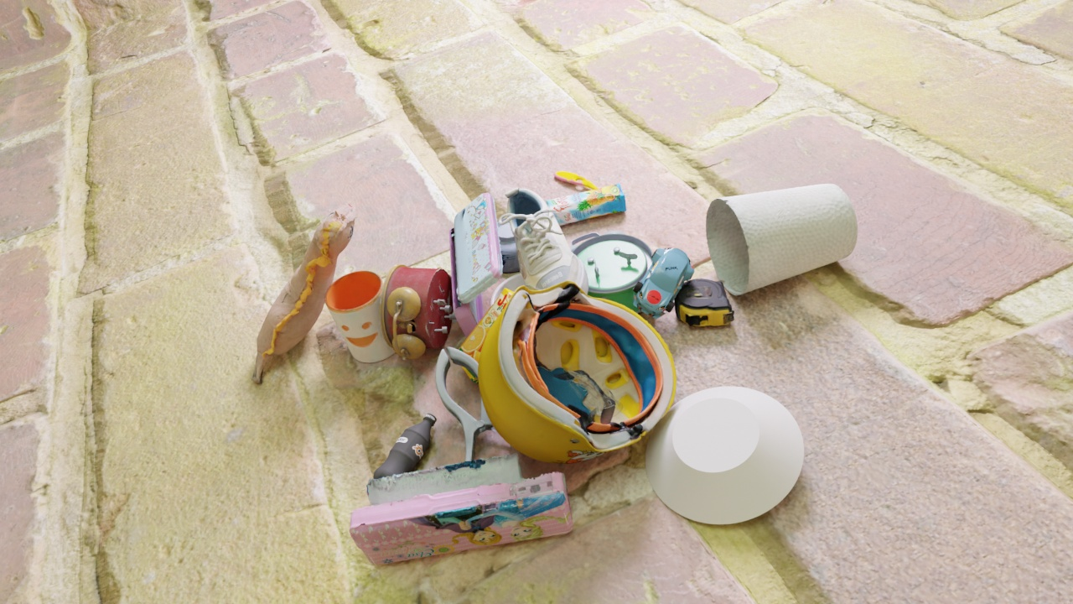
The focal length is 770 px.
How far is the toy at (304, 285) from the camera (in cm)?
106.1
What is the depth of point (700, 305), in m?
1.006
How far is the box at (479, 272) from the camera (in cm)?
109.2
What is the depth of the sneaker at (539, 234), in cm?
105.3
